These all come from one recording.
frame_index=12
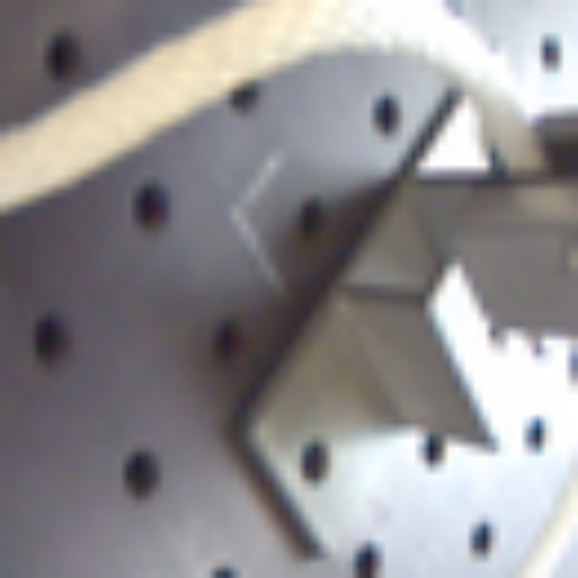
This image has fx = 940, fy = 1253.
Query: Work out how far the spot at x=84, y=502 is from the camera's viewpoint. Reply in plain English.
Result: It's 6.1 inches away.
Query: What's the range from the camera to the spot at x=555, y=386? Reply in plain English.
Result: 8.9 inches or so.
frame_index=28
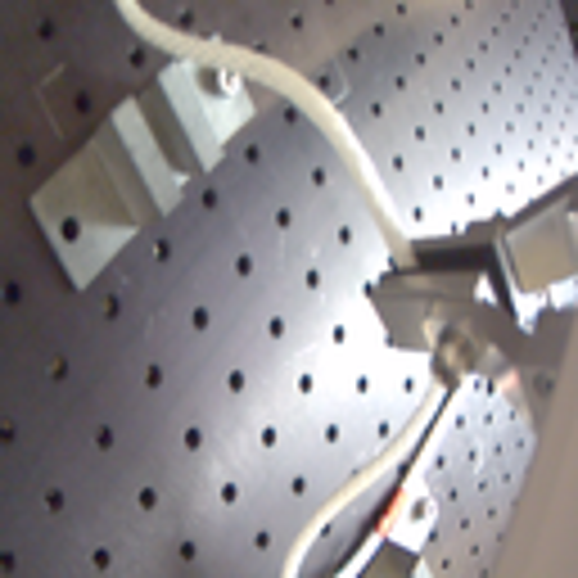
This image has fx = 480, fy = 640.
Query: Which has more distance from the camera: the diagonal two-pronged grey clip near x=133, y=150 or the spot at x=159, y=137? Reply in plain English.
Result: My answer is the spot at x=159, y=137.
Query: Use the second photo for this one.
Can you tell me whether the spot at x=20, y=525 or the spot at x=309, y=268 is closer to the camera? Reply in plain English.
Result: That would be the spot at x=20, y=525.
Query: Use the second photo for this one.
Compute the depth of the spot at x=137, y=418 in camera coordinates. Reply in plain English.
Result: Close to 6.4 inches.
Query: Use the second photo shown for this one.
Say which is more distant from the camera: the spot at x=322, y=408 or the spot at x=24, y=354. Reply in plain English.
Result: I'd go with the spot at x=322, y=408.
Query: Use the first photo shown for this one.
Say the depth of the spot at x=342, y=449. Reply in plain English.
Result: The depth is 7.2 inches.
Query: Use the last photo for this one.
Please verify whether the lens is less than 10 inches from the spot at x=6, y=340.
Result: Yes
